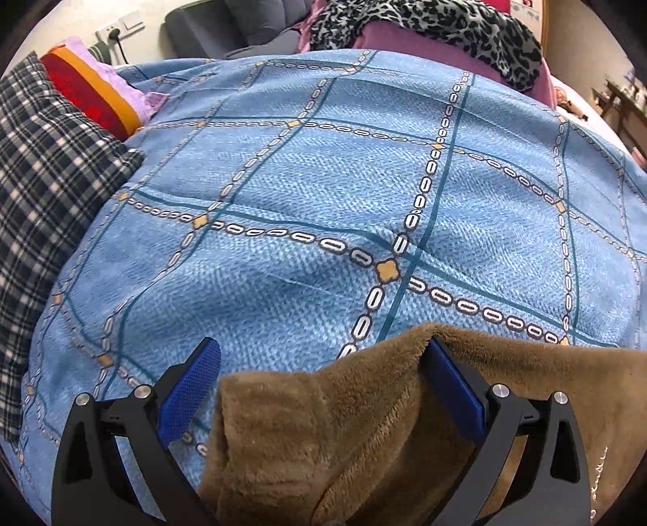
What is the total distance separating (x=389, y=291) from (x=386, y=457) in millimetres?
81

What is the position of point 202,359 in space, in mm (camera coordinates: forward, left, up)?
(93, 50, -39)

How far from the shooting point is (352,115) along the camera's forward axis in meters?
0.199

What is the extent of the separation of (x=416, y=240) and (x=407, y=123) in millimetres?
128

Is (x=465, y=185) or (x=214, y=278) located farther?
(x=465, y=185)

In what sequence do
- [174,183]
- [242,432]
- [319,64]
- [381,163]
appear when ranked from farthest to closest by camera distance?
[319,64] → [174,183] → [381,163] → [242,432]

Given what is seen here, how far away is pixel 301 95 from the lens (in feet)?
0.717

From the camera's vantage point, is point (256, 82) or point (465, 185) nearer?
point (465, 185)

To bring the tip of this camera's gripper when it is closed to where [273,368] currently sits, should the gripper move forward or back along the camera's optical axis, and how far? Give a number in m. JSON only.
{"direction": "back", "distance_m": 0.021}

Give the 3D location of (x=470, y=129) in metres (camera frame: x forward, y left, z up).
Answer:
(0.176, -0.141, 0.129)

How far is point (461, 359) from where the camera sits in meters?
0.095

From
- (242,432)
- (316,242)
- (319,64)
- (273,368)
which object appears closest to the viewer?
(242,432)

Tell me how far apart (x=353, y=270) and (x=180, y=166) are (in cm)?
20.0

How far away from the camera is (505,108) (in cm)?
16.7

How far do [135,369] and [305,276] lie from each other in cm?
12.2

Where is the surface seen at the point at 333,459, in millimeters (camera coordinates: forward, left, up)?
(81, -5, -79)

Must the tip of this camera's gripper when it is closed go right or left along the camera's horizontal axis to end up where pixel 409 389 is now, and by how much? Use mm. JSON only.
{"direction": "right", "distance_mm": 39}

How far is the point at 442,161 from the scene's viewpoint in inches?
6.41

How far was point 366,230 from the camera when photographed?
0.137m

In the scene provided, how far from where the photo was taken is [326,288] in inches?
4.95

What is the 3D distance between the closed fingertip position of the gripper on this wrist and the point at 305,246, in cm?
4.7

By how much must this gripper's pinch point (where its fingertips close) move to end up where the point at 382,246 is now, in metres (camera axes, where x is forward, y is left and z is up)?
(0.002, -0.034, 0.046)

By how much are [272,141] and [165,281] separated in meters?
0.146

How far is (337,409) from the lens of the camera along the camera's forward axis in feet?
0.285

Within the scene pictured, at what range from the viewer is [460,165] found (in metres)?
0.160

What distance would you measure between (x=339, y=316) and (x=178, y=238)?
0.122 meters

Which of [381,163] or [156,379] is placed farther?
[381,163]
